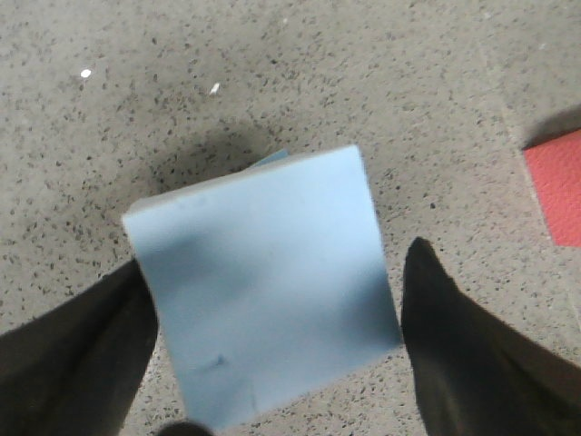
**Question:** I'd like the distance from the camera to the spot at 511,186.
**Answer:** 0.264 metres.

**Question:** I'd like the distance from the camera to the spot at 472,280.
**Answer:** 0.256 metres.

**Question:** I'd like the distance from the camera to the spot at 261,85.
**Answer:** 0.235 metres.

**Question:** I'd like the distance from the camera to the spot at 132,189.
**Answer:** 0.219 metres.

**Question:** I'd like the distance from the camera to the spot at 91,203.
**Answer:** 0.215 metres.

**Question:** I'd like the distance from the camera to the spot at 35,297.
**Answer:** 0.209 metres.

